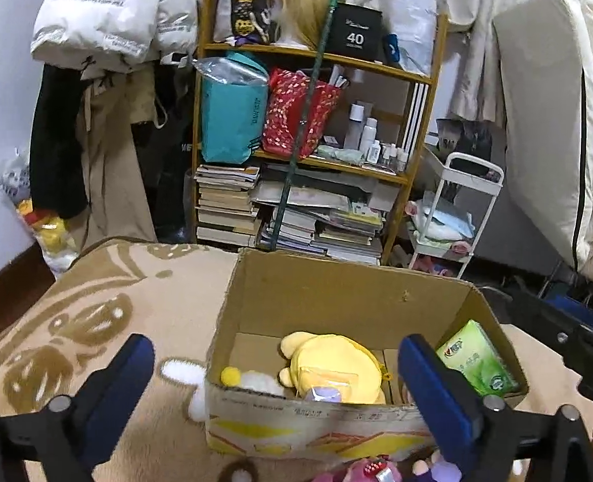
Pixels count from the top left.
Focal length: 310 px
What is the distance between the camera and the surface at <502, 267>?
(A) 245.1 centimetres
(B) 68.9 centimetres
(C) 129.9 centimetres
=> (C) 129.9 centimetres
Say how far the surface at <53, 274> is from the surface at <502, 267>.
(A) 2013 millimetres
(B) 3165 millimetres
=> (A) 2013 millimetres
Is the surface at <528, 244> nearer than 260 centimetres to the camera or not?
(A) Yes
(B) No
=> (A) Yes
